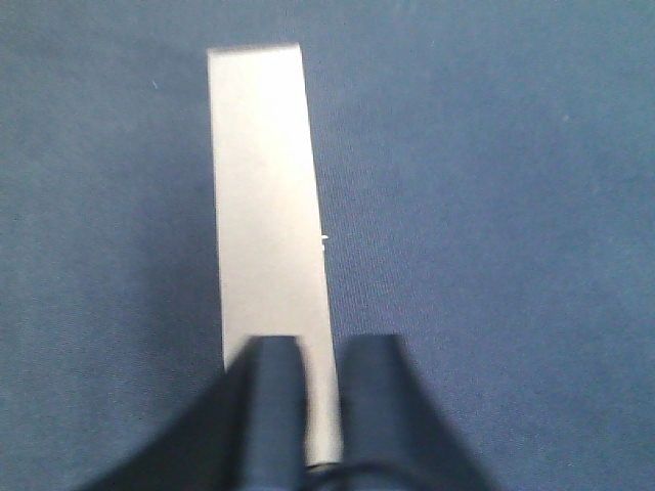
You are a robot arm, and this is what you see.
what depth is the package at (268,235) at
Use cm. No need to be exact. Just the number. -> 17
At what distance from the camera does the dark grey mat at (491,205) appear? Use cm. No need to be exact. Just the number. -> 43
checking depth order, the spot at (303,295) or the spot at (412,437) nearer the camera? -> spot at (412,437)
Please tell me the depth of the spot at (415,99) as seen from the camera. Use cm. No need to be exact. Just the number. -> 46
Which is farther from the spot the photo was taken from, the spot at (113,251) or the spot at (274,294)? -> spot at (113,251)
